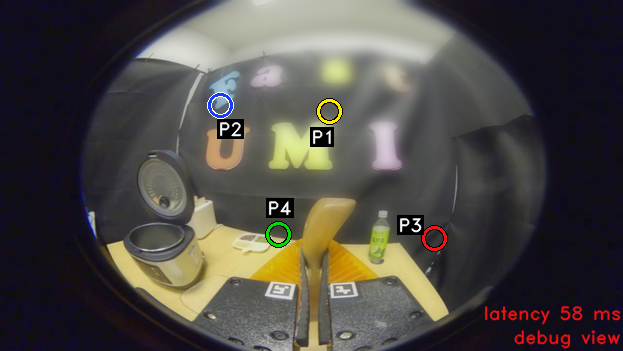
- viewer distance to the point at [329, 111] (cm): 79.3
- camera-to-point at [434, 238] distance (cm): 62.8
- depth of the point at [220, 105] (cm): 81.0
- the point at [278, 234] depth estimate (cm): 81.8
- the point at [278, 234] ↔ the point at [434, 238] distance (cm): 92.5
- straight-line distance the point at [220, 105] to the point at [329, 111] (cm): 73.1
